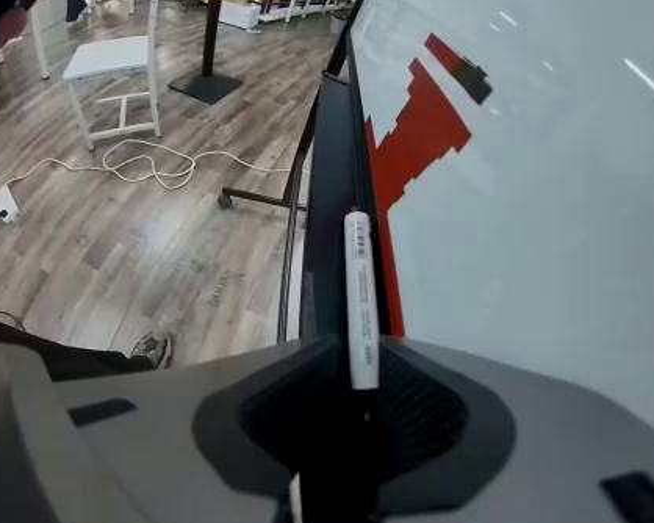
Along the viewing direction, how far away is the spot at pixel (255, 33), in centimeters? 195.5 centimeters
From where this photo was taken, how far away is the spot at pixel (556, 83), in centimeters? 4.7 centimeters
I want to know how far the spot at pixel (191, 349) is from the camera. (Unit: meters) 0.812 meters
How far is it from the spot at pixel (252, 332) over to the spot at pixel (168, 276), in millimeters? 399 millimeters
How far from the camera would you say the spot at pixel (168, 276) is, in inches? 34.4 inches
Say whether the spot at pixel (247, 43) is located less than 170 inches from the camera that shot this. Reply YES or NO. YES
